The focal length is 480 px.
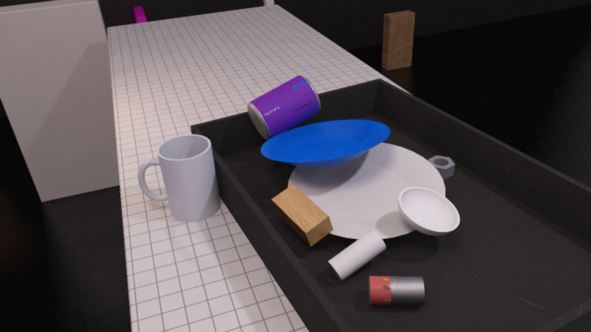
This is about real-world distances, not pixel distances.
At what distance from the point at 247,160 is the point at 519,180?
1.472 feet

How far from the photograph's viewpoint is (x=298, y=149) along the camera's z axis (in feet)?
2.632

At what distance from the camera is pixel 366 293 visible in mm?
588

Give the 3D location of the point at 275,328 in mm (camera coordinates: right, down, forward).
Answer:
(-23, 186, 554)

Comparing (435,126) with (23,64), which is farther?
(23,64)

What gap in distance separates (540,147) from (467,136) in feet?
5.963

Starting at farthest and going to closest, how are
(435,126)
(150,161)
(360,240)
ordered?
1. (435,126)
2. (150,161)
3. (360,240)

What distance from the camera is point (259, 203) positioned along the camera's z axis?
76.1cm

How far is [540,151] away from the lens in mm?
2333

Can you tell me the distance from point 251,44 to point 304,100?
72.6 cm

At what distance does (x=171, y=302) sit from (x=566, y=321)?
43.1 centimetres

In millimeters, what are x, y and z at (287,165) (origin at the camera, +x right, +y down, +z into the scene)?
(-13, -1, 854)

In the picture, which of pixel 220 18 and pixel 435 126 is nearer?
pixel 435 126

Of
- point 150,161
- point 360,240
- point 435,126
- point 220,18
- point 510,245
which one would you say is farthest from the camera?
point 220,18

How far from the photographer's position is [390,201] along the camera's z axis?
0.707 m

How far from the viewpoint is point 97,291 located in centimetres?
168.7

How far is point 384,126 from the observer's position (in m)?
0.772

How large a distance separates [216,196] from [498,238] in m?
0.411

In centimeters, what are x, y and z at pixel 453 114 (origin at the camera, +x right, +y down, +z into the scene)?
(89.0, -29.2, 272.8)

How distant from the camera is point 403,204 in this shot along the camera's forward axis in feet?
2.130

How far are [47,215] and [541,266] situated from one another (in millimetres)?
2023

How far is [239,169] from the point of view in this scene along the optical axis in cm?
85.1
